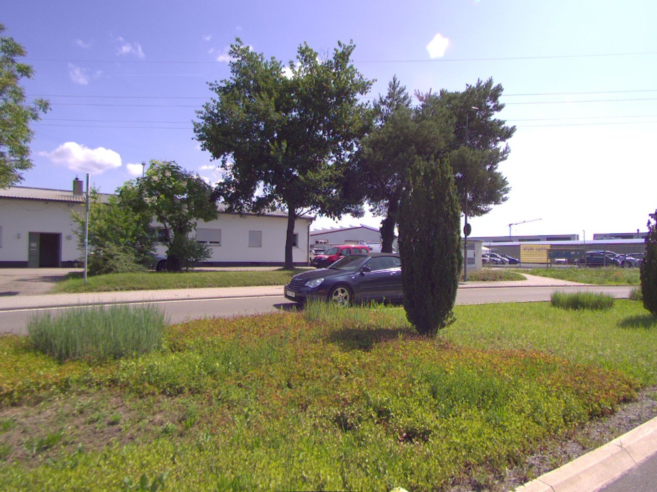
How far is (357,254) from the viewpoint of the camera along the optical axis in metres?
28.8

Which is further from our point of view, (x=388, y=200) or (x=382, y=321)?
(x=388, y=200)

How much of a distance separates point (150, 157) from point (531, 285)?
702 inches

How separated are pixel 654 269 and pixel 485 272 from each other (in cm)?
1189

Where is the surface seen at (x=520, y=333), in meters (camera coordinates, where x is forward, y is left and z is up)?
(7.17, -3.38, -1.47)

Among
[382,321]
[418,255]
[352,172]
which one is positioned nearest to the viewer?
[418,255]

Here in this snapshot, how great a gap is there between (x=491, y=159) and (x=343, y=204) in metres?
6.99

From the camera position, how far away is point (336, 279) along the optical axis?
10.9 metres

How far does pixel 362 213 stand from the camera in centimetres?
2172

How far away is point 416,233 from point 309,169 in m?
14.7

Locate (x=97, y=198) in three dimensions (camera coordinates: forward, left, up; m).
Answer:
(16.38, 9.43, 1.88)

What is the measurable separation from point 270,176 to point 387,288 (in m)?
11.2

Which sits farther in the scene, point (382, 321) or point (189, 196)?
point (189, 196)

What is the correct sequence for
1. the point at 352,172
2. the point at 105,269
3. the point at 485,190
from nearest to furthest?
1. the point at 105,269
2. the point at 485,190
3. the point at 352,172

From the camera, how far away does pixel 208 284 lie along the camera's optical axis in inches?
577

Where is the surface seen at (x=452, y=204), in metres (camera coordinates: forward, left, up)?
(6.37, -1.94, 0.62)

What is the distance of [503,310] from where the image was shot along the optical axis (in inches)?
398

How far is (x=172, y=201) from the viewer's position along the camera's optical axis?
1851 cm

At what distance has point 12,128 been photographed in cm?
1850

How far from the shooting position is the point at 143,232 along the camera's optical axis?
17148mm

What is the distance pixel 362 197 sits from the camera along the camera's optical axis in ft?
66.7

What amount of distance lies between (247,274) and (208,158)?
946cm
